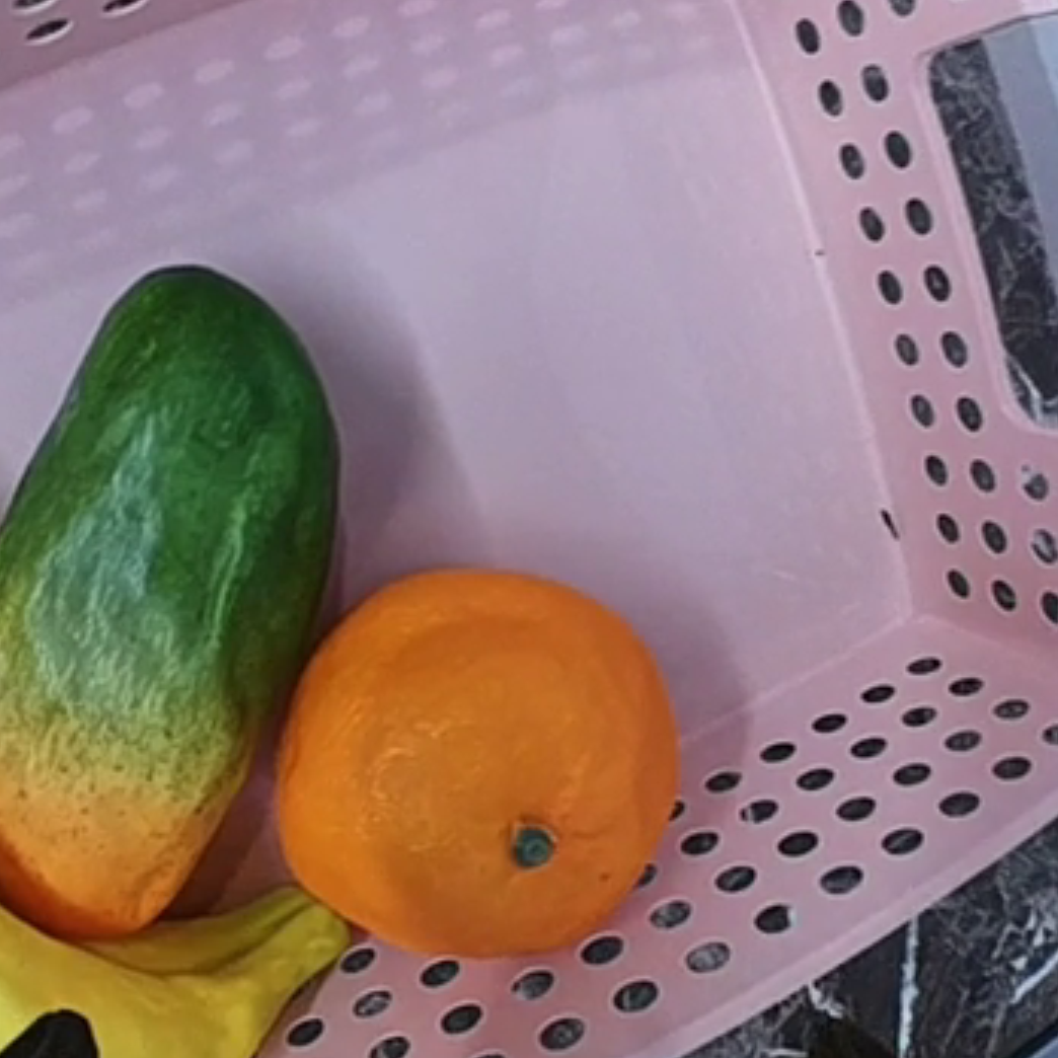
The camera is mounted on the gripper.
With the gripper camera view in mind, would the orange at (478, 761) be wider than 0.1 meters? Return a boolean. false
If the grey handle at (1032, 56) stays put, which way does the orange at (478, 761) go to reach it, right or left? right
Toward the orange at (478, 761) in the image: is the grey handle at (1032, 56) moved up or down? down
